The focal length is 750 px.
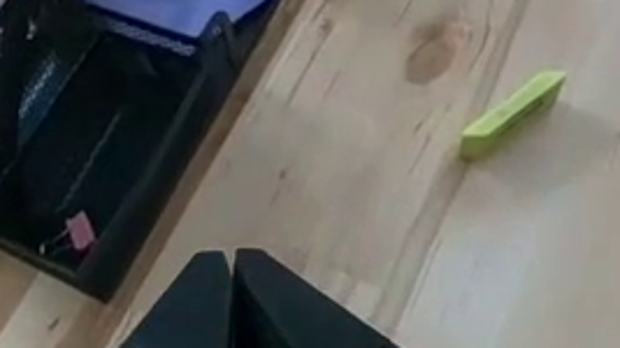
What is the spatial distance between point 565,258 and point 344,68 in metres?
0.122

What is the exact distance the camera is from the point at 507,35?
35.4 centimetres

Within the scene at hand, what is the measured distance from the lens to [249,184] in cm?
32.7

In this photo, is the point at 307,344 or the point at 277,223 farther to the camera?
the point at 277,223

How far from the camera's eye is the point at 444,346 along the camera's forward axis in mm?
295

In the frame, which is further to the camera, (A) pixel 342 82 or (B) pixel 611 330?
(A) pixel 342 82

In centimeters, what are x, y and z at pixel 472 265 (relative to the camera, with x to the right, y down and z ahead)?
(6.1, 3.5, 30.8)

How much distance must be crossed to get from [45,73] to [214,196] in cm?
9.2

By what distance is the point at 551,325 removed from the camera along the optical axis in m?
0.298

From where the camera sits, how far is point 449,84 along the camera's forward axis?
1.132ft

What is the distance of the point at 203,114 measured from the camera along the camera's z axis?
0.324 metres

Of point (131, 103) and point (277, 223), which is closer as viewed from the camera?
point (277, 223)

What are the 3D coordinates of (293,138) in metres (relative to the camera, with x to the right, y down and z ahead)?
(-0.009, -0.016, 0.336)

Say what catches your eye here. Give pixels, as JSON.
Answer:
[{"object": "black mesh organizer", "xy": [52, 59]}]

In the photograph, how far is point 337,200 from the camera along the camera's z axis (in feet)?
1.058

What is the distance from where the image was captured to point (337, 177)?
0.327 meters

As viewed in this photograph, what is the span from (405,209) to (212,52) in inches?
4.05

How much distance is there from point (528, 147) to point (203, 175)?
0.136 m
